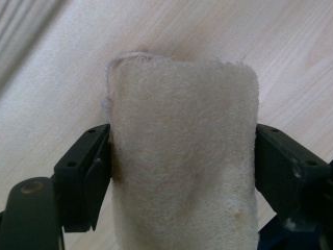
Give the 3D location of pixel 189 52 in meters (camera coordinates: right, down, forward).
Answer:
(0.012, -0.039, 0.122)

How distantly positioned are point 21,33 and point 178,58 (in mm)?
77

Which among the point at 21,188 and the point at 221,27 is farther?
the point at 221,27

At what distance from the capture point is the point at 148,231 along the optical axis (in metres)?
0.076

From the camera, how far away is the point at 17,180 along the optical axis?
125 millimetres

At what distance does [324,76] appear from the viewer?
5.64 inches

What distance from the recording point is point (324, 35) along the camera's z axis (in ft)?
0.442

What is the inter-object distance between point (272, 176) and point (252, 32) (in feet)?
0.277

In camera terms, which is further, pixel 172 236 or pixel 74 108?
pixel 74 108

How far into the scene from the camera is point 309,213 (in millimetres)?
64

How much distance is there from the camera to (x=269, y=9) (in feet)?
0.405

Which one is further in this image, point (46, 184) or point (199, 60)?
point (199, 60)

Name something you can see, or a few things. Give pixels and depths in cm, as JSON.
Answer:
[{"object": "cream fuzzy roll", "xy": [182, 125], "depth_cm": 7.3}]

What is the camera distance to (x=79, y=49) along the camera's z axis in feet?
0.362

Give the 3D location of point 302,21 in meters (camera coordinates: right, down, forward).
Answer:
(0.077, -0.059, 0.129)

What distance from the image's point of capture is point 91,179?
0.237 feet

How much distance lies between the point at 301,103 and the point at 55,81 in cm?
14.6
